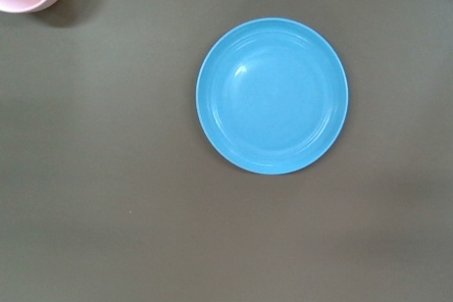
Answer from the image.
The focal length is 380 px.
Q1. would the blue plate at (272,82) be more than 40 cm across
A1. No.

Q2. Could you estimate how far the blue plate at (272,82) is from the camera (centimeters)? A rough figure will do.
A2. 51 cm.

